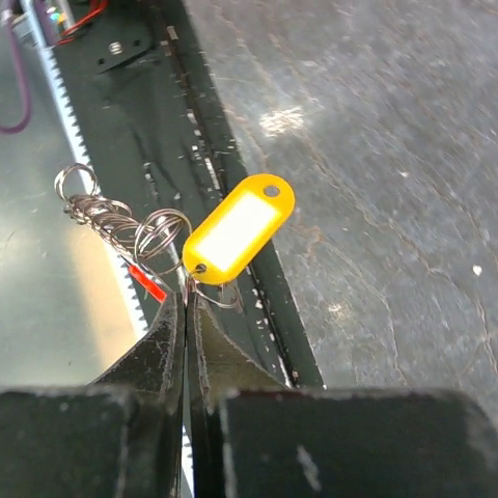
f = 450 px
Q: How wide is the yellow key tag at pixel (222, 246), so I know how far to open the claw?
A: 2.1 cm.
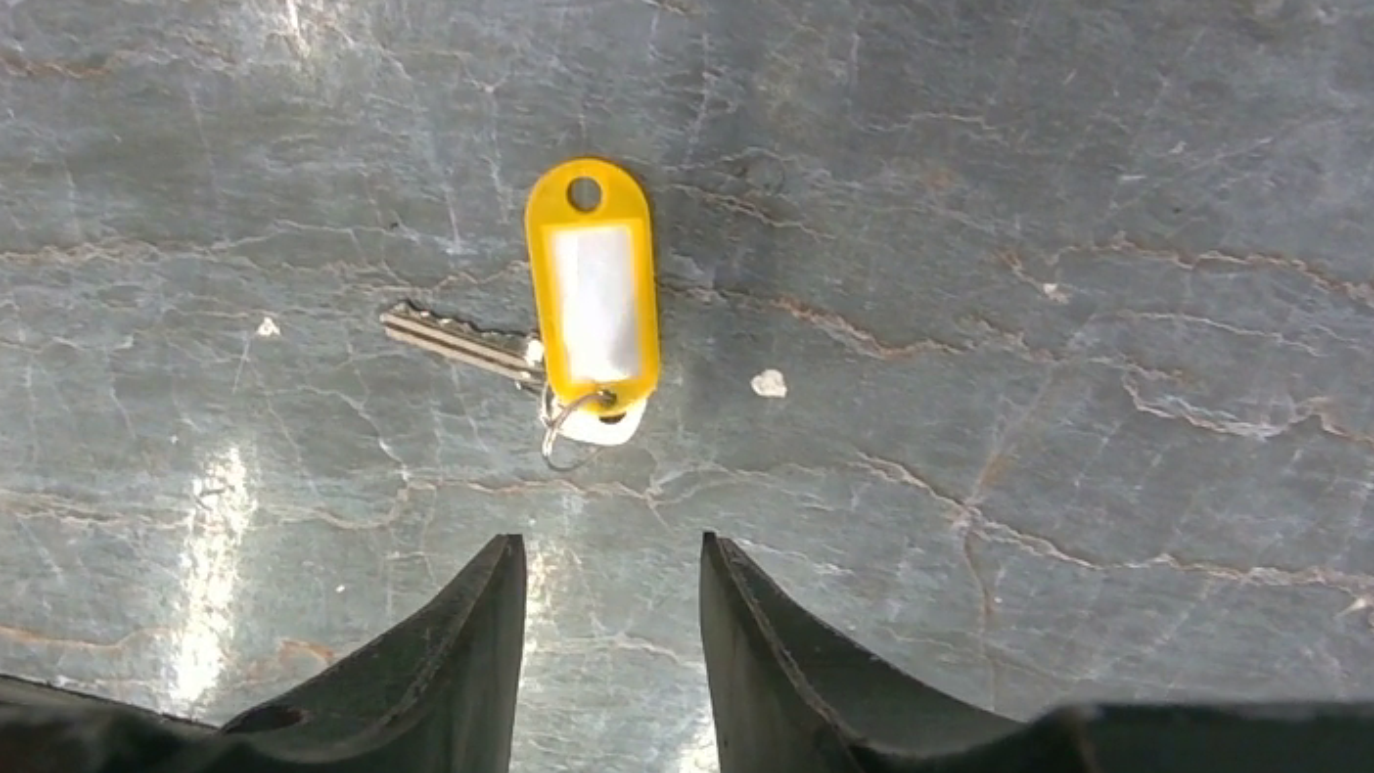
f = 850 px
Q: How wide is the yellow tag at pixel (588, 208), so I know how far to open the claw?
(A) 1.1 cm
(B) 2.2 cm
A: B
